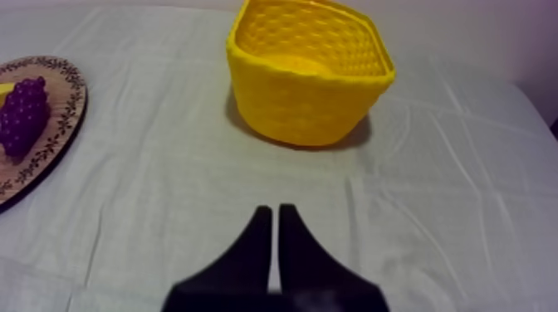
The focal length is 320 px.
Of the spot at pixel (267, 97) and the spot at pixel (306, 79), the spot at pixel (267, 97) is lower.
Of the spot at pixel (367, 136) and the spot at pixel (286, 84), the spot at pixel (367, 136) is lower.
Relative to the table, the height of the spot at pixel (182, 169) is 0.000 meters.
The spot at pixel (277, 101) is 0.065 meters above the table.
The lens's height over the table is 0.260 meters.
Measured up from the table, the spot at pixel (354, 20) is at 0.091 meters.
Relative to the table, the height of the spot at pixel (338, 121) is 0.049 meters.
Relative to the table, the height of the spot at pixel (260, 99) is 0.059 meters.
